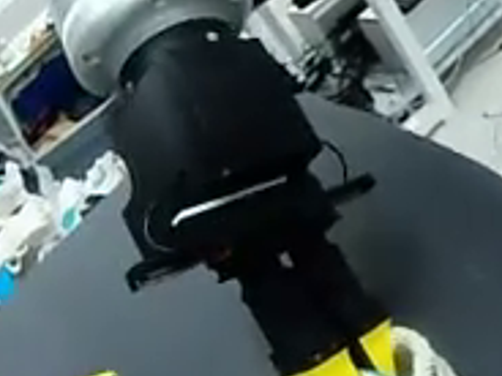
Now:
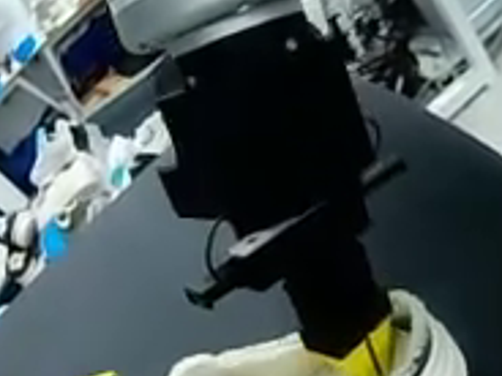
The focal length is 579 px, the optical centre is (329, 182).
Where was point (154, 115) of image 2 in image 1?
[105, 156]
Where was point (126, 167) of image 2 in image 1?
[77, 209]
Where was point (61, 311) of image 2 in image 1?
[9, 358]
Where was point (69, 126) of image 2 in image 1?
[20, 169]
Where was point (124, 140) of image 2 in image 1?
[75, 182]
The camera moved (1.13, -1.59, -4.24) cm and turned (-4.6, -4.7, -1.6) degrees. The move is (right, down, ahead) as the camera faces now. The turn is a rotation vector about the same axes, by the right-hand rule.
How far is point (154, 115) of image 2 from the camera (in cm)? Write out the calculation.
In image 1: (105, 156)
Lens distortion: too large to triangulate
Depth by eye ≈ 149.5 cm
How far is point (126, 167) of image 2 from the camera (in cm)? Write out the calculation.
In image 1: (77, 209)
Lens distortion: too large to triangulate
Depth by eye ≈ 130.9 cm
